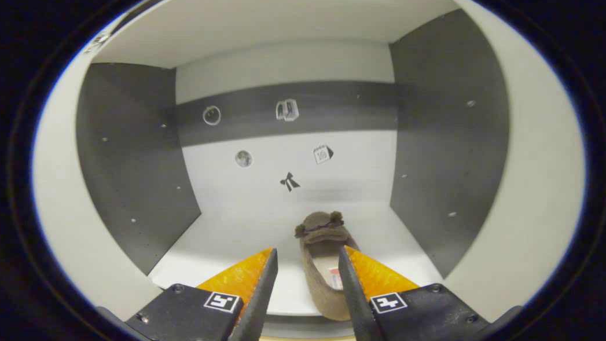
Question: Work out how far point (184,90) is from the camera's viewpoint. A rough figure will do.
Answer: Approximately 32 centimeters.

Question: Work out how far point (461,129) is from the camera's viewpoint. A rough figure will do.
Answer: Approximately 16 centimeters.

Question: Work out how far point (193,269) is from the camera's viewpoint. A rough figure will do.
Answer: Approximately 24 centimeters.

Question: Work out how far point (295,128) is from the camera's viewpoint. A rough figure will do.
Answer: Approximately 36 centimeters.

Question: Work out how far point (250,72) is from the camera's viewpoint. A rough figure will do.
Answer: Approximately 32 centimeters.

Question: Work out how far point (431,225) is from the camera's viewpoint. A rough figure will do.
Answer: Approximately 23 centimeters.

